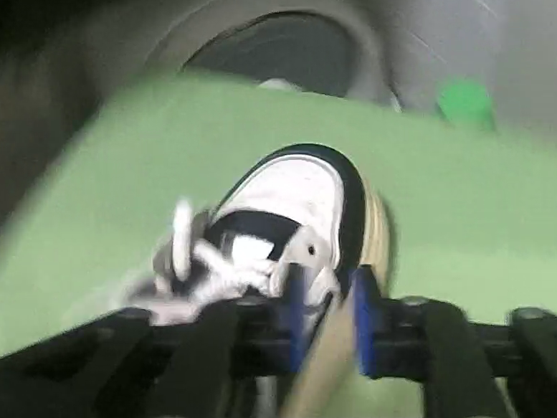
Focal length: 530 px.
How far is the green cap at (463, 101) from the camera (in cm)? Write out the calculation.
Actual span ≈ 4.8 cm
Edges: (437, 97), (492, 107)
Span in pixels = √((492 - 437)² + (107 - 97)²) = 56 px
Depth = focal length · actual span / span in pixels = 530 · 4.8 / 56 = 45.4 cm
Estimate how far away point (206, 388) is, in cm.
6.5
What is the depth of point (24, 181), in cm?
81.4
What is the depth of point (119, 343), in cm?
7.6
